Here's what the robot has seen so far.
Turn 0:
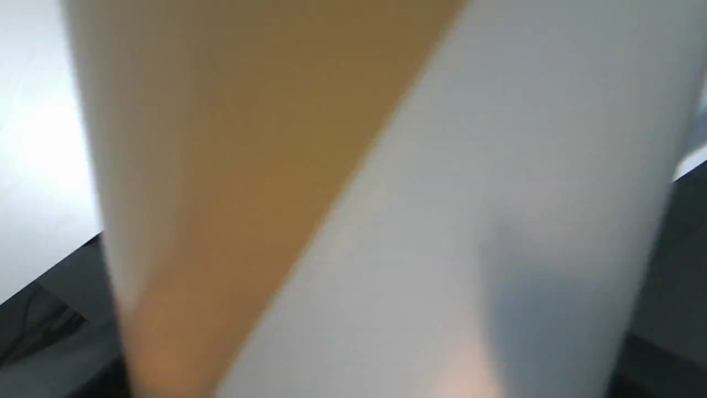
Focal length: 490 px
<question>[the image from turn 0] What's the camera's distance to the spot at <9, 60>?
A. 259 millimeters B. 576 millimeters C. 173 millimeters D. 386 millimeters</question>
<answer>A.</answer>
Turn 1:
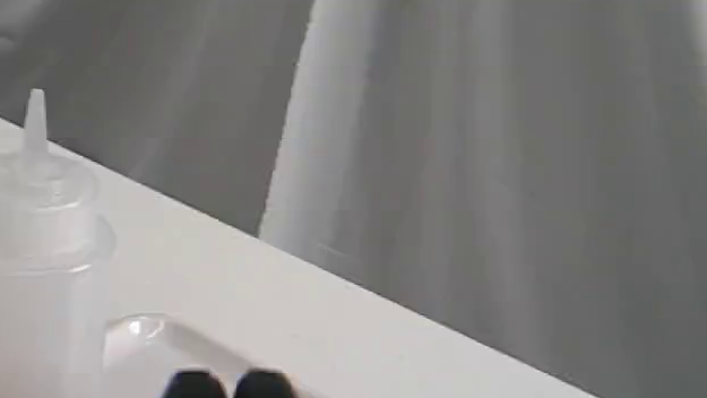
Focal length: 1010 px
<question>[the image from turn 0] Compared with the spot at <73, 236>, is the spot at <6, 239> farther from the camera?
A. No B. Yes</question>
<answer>A.</answer>
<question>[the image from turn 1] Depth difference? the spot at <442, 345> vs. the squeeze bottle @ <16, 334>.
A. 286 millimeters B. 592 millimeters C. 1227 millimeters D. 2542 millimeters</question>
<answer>A.</answer>
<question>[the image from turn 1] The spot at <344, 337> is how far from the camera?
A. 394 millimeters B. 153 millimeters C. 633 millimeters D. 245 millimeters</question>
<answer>C.</answer>
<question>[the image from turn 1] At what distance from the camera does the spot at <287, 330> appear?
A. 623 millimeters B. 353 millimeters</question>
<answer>A.</answer>
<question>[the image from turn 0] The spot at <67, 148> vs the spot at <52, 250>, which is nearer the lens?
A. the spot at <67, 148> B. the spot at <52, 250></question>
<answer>A.</answer>
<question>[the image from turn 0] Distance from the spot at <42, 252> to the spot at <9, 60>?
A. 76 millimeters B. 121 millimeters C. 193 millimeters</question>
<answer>C.</answer>
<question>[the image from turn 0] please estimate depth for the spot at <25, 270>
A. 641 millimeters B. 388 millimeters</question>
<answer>B.</answer>
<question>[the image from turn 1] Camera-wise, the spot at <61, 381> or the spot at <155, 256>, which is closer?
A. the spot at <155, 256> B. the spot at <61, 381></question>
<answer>B.</answer>
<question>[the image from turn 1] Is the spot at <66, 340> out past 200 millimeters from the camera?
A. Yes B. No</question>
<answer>A.</answer>
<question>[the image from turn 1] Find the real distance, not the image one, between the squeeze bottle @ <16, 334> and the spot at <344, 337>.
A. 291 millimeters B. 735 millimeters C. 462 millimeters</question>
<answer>A.</answer>
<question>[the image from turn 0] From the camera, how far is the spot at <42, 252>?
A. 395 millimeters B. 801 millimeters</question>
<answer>A.</answer>
